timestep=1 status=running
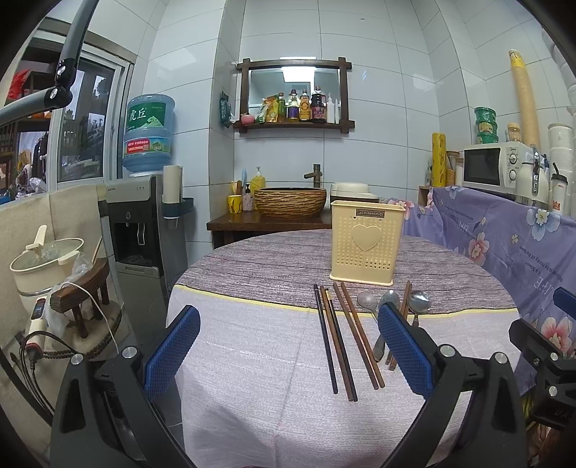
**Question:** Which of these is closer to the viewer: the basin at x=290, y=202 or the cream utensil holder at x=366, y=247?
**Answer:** The cream utensil holder.

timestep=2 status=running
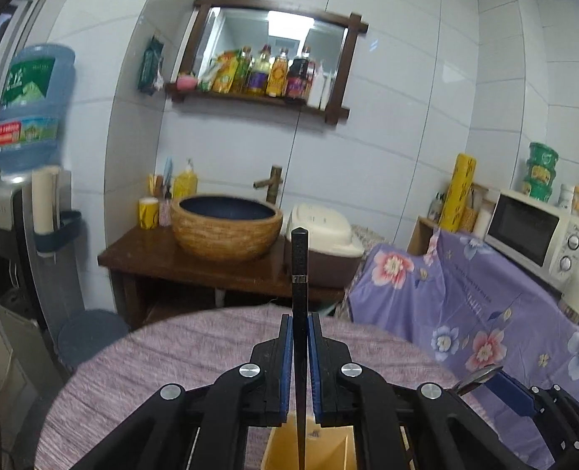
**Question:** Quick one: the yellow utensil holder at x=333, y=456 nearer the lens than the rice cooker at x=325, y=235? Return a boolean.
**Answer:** True

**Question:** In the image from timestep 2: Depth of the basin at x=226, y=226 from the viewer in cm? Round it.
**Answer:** 69 cm.

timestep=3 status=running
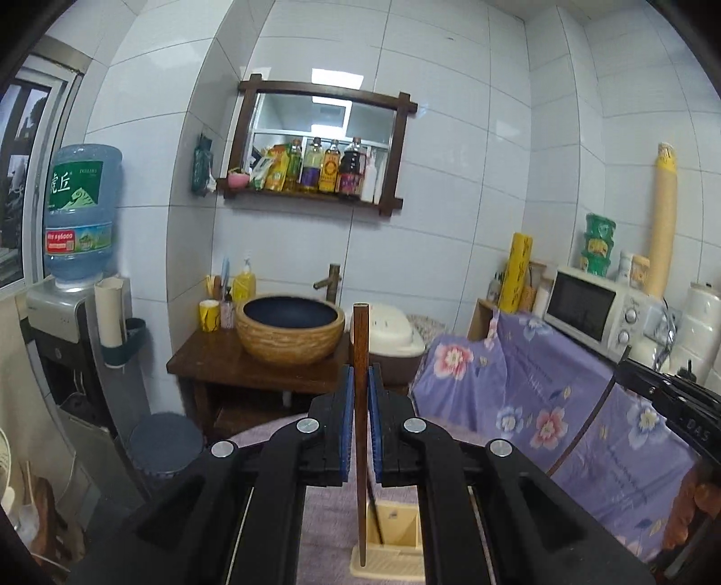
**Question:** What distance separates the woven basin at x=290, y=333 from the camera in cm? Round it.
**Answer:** 77 cm.

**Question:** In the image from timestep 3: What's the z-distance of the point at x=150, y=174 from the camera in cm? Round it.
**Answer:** 58 cm.

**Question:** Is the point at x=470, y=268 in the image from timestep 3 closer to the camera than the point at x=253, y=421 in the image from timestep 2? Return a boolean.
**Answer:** False

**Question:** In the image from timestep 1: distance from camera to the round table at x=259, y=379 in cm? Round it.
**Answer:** 20 cm.

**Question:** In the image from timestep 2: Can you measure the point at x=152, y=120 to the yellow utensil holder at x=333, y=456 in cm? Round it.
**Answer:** 114 cm.

